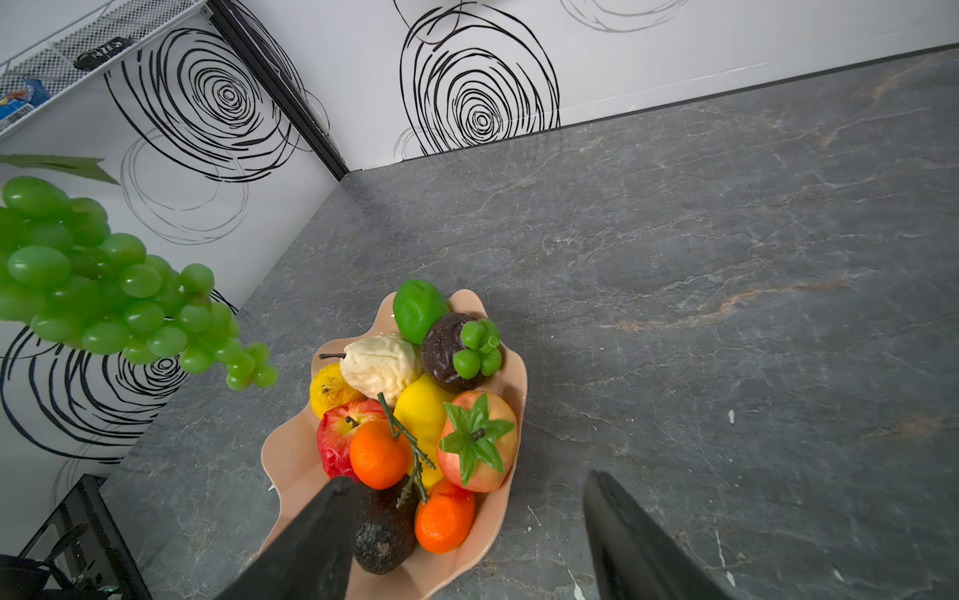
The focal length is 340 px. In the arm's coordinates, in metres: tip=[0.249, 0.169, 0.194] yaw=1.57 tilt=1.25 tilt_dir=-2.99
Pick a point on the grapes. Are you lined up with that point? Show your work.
Grapes: at (104, 290)
Where the gripper would land if lowered vertically: (586, 566)
Gap right in the picture: about -0.178 m
Gap up in the picture: about 0.096 m
Picture right, in the arm's axes = (cos(yaw), sin(yaw)) = (cos(1.57), sin(1.57)) = (0.001, 1.000)
Picture up, in the arm's axes = (-sin(yaw), cos(yaw)) = (-1.000, 0.001)
Move = gap right * picture right + gap up * picture up = -0.178 * (0.001, 1.000) + 0.096 * (-1.000, 0.001) = (-0.096, -0.178) m
Target = tip + move = (0.249, 0.169) + (-0.096, -0.178) = (0.153, -0.009) m
Distance to move = sqrt((-0.096)^2 + (-0.178)^2) = 0.202 m
Lined up (within 0.02 m)? 0.202 >= 0.02, so no
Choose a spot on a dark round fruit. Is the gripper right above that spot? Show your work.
Dark round fruit: at (446, 353)
Where the gripper would land if lowered vertically: (586, 566)
Gap right in the picture: about -0.059 m
Gap up in the picture: about 0.117 m
Picture right, in the arm's axes = (cos(yaw), sin(yaw)) = (cos(1.57), sin(1.57)) = (0.001, 1.000)
Picture up, in the arm's axes = (-sin(yaw), cos(yaw)) = (-1.000, 0.001)
Move = gap right * picture right + gap up * picture up = -0.059 * (0.001, 1.000) + 0.117 * (-1.000, 0.001) = (-0.117, -0.059) m
Target = tip + move = (0.249, 0.169) + (-0.117, -0.059) = (0.132, 0.110) m
Distance to move = sqrt((-0.117)^2 + (-0.059)^2) = 0.131 m
Lined up (within 0.02 m)? 0.131 >= 0.02, so no
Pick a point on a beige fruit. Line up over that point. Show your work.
Beige fruit: at (381, 364)
Where the gripper would land if lowered vertically: (586, 566)
Gap right in the picture: about -0.127 m
Gap up in the picture: about 0.131 m
Picture right, in the arm's axes = (cos(yaw), sin(yaw)) = (cos(1.57), sin(1.57)) = (0.001, 1.000)
Picture up, in the arm's axes = (-sin(yaw), cos(yaw)) = (-1.000, 0.001)
Move = gap right * picture right + gap up * picture up = -0.127 * (0.001, 1.000) + 0.131 * (-1.000, 0.001) = (-0.131, -0.127) m
Target = tip + move = (0.249, 0.169) + (-0.131, -0.127) = (0.118, 0.042) m
Distance to move = sqrt((-0.131)^2 + (-0.127)^2) = 0.182 m
Lined up before the move (within 0.02 m)? 0.182 >= 0.02, so no
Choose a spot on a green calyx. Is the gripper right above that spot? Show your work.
Green calyx: at (477, 441)
Where the gripper would land if lowered vertically: (586, 566)
Gap right in the picture: about -0.035 m
Gap up in the picture: about 0.050 m
Picture right, in the arm's axes = (cos(yaw), sin(yaw)) = (cos(1.57), sin(1.57)) = (0.001, 1.000)
Picture up, in the arm's axes = (-sin(yaw), cos(yaw)) = (-1.000, 0.001)
Move = gap right * picture right + gap up * picture up = -0.035 * (0.001, 1.000) + 0.050 * (-1.000, 0.001) = (-0.050, -0.035) m
Target = tip + move = (0.249, 0.169) + (-0.050, -0.035) = (0.199, 0.134) m
Distance to move = sqrt((-0.050)^2 + (-0.035)^2) = 0.061 m
Lined up (within 0.02 m)? 0.061 >= 0.02, so no
